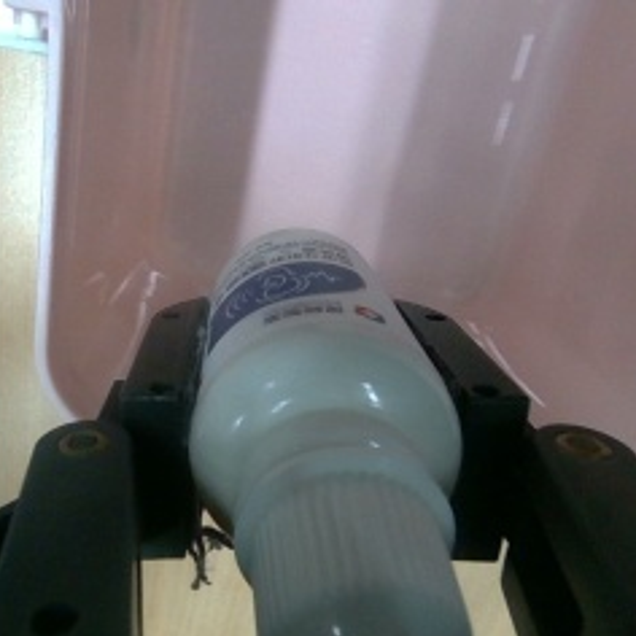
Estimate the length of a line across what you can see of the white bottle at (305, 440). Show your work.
True size ≈ 3.3 cm
Edge pixels: (193, 446), (456, 432)
Size in pixels = √((456 - 193)² + (446 - 432)²) = 263 px
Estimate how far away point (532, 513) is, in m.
0.070
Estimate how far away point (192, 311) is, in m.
0.106
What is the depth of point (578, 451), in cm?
7.0
